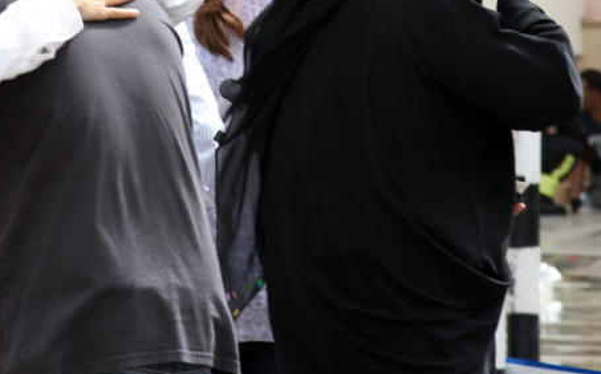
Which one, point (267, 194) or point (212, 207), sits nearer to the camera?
point (267, 194)

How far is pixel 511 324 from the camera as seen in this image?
42.6ft

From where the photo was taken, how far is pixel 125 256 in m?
5.55

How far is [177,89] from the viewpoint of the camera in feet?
19.4

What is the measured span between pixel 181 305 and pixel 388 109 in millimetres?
645

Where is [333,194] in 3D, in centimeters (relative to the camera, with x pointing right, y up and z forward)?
(6, -1, 620)

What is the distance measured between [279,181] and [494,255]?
445mm

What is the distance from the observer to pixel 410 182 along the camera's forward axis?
6.09 meters

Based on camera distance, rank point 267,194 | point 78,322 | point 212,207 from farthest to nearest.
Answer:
point 212,207 → point 267,194 → point 78,322

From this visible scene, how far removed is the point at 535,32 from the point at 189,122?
24.8 inches

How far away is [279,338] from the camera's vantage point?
21.2ft

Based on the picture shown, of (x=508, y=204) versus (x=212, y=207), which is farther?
(x=212, y=207)

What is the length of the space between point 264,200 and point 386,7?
54 centimetres

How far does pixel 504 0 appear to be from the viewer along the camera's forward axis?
625cm

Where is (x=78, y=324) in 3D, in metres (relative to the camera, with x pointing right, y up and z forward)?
(-0.35, -0.22, 5.47)

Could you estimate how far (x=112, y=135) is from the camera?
5.58 meters

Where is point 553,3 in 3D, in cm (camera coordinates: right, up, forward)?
(234, 169, 3203)

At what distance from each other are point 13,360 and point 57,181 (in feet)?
0.96

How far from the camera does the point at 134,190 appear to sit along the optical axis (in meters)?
5.65

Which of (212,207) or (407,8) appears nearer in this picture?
(407,8)

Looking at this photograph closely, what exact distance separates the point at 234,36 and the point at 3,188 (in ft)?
8.83

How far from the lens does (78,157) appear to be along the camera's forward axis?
552 centimetres

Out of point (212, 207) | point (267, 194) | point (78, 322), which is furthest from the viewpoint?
point (212, 207)
